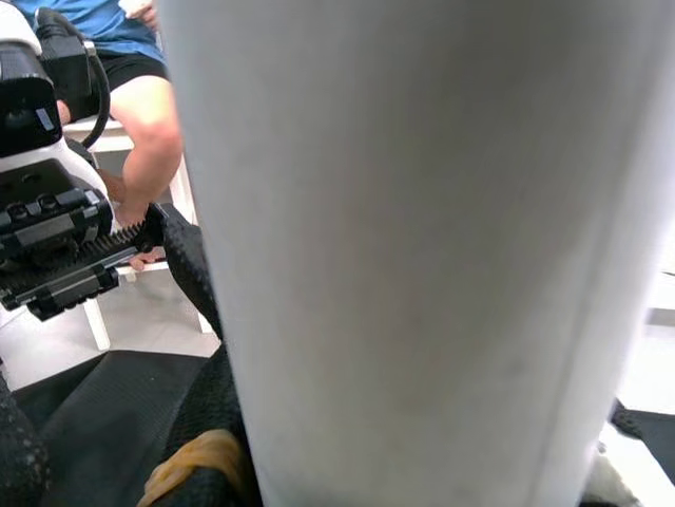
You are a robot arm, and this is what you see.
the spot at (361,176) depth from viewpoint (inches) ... 2
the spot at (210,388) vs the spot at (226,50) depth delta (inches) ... 1
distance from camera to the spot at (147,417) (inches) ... 10
